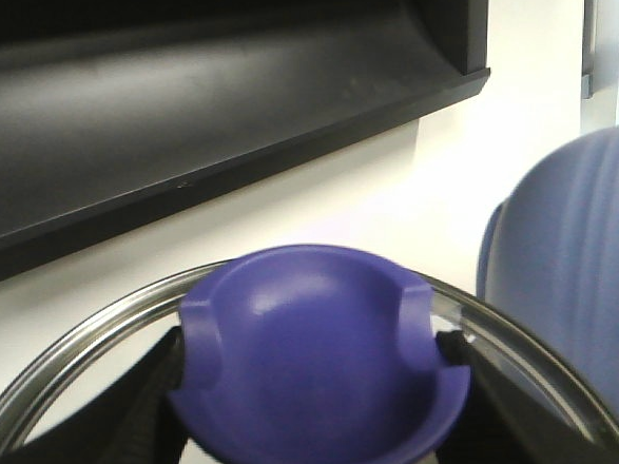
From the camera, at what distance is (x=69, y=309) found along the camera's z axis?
32.3 cm

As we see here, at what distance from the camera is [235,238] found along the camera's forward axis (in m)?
0.399

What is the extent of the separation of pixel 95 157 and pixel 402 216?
339mm

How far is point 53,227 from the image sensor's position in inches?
9.54

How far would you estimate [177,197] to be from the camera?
28.6 centimetres

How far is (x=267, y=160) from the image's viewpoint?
1.060 feet

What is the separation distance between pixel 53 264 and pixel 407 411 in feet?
0.907

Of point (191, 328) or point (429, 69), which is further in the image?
point (429, 69)

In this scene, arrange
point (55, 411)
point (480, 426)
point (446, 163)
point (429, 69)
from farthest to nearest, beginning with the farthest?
point (446, 163), point (429, 69), point (55, 411), point (480, 426)

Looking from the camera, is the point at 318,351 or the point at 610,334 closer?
the point at 318,351

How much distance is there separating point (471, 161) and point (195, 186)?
406 millimetres

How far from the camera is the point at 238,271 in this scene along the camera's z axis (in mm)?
113

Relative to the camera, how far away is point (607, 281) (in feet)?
0.730

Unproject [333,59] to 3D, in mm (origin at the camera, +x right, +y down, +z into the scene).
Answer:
(18, -127, 381)

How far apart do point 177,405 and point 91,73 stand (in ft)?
0.785

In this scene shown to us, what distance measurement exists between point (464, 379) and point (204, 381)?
1.85 inches

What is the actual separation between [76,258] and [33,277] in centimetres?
2.5

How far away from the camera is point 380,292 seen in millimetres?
111

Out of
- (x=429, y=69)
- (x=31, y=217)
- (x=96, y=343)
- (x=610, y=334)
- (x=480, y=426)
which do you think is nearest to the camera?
(x=480, y=426)

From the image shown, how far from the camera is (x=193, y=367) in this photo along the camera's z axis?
0.099 metres

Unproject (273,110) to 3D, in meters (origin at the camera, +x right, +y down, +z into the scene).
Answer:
(-0.023, -0.079, 0.337)

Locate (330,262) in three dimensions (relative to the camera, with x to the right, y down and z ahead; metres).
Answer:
(0.005, 0.007, 0.119)

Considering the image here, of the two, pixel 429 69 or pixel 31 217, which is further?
pixel 429 69
